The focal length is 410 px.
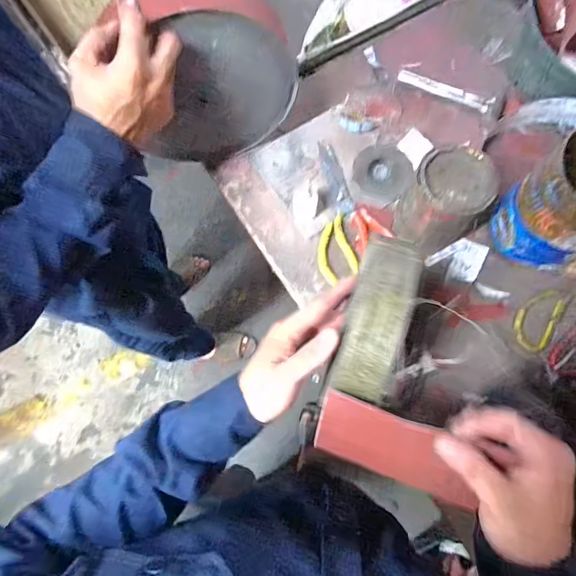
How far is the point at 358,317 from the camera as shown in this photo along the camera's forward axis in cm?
30.5

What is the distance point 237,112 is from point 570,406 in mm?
585

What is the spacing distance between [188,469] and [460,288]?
424 millimetres

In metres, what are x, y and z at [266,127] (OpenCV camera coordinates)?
(-0.031, -0.235, 0.592)

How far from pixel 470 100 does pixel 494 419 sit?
0.540 meters

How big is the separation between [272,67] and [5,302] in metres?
0.399

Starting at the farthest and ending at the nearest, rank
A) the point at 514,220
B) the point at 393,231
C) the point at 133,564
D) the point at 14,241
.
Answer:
the point at 393,231
the point at 514,220
the point at 14,241
the point at 133,564

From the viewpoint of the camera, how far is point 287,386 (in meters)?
0.321

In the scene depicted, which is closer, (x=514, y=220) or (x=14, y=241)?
(x=14, y=241)

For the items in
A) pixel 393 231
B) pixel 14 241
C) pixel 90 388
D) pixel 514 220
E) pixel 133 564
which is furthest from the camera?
pixel 90 388

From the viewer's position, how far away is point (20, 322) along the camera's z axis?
404mm

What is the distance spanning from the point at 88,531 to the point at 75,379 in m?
1.325

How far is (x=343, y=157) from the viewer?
2.040 ft

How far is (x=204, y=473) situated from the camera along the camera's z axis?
1.124 feet

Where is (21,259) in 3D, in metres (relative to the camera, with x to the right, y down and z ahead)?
(-0.261, -0.028, 0.398)

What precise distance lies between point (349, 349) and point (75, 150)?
0.340 metres

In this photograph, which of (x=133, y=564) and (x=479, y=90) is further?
(x=479, y=90)

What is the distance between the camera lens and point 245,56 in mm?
479

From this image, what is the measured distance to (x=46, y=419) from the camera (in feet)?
4.762

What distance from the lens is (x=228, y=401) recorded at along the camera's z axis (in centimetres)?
34.1

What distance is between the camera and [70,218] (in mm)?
416

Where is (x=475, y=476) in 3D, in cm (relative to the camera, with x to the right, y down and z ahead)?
(13.4, 13.4, 28.9)

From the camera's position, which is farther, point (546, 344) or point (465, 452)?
point (546, 344)
